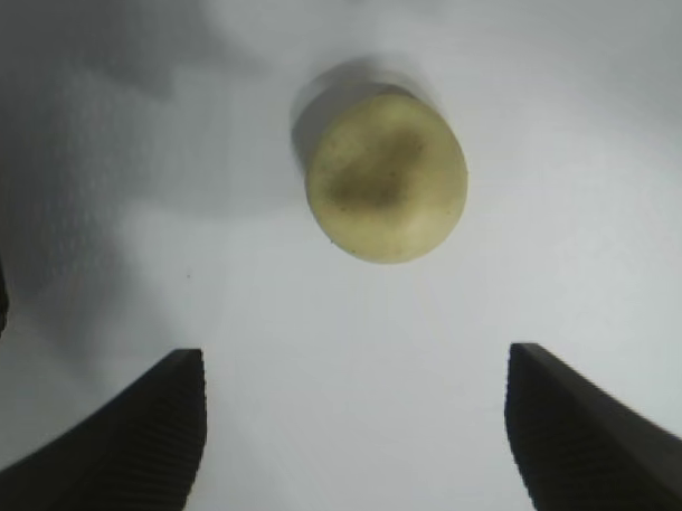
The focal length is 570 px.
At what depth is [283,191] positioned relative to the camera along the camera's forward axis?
213 millimetres

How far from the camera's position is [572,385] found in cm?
9.8

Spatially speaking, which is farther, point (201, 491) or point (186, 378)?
point (201, 491)

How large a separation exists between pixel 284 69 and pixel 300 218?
0.05m

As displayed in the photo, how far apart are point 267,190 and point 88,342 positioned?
0.10 metres

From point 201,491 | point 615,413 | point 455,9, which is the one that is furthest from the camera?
point 201,491

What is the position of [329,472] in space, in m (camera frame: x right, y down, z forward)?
(-0.005, 0.094, 0.252)

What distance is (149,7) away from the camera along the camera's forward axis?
0.642 feet

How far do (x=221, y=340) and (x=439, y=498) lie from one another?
0.12 m

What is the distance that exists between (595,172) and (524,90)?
0.04m

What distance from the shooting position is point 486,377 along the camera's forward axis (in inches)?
9.20

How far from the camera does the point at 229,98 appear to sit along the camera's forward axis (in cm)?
20.4

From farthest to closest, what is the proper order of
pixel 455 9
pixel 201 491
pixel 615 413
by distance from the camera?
pixel 201 491, pixel 455 9, pixel 615 413

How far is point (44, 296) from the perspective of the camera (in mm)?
233

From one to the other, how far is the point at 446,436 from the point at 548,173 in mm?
116

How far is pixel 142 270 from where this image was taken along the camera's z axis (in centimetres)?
22.6

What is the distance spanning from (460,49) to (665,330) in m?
0.13

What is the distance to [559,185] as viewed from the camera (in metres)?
0.21

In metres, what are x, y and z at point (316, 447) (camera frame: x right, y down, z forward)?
(-0.010, 0.082, 0.248)

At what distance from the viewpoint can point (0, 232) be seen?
225 mm

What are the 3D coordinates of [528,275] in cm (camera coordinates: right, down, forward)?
(7.1, 0.8, 21.9)

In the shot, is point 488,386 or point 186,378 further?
point 488,386
